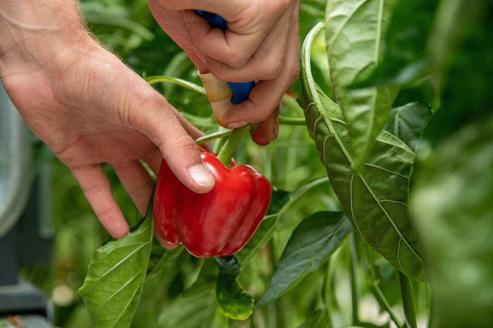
Can you tell how far the green leaf at <374, 179> is from the camera, in mm? 429 mm.
Can you tell how far the red bell pepper at <212, 209> is from the camera, in mm? 473 mm.
Can you tell how far the point at <395, 74> is from the camera, in mm? 334 mm.
Can you tell how far the point at <392, 221> is from the camera, in mm? 428 mm.
Can you tell how far the point at <379, 226> is from the camera, in mm? 431 mm.
